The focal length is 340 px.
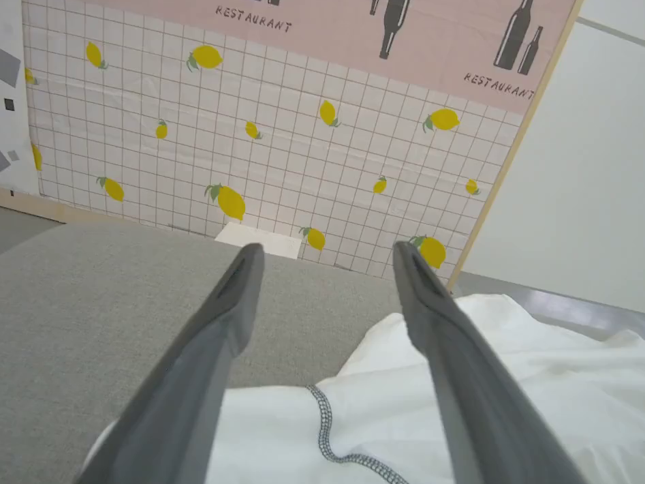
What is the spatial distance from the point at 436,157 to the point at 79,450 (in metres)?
0.861

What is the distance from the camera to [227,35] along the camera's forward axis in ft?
2.428

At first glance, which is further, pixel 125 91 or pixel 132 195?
pixel 132 195

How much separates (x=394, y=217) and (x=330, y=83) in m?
0.386

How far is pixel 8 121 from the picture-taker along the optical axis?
2.785 feet

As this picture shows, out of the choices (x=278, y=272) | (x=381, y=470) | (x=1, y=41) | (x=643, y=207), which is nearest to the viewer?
(x=381, y=470)

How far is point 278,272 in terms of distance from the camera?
0.410 metres

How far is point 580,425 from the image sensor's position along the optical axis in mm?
290

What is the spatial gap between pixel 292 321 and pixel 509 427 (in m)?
0.282

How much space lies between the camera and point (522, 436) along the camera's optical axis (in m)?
0.054

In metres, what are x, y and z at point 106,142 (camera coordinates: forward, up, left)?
(0.868, 0.271, 0.586)

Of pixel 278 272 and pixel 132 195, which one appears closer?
pixel 278 272

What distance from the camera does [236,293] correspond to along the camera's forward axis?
86 millimetres

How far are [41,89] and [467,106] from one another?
1.086 m

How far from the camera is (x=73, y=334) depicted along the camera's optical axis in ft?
0.852

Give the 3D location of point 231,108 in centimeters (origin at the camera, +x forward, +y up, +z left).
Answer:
(81.5, 33.7, 22.9)

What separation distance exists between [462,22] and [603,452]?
0.807m

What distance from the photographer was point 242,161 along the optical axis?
2.876 feet

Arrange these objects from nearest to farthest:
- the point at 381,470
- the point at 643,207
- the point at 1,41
the point at 381,470
the point at 1,41
the point at 643,207

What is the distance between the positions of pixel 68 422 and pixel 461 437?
0.247 meters

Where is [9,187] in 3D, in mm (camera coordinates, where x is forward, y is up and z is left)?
(944, 165, 944)

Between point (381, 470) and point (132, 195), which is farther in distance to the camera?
point (132, 195)

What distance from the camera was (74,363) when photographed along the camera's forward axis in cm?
23.8
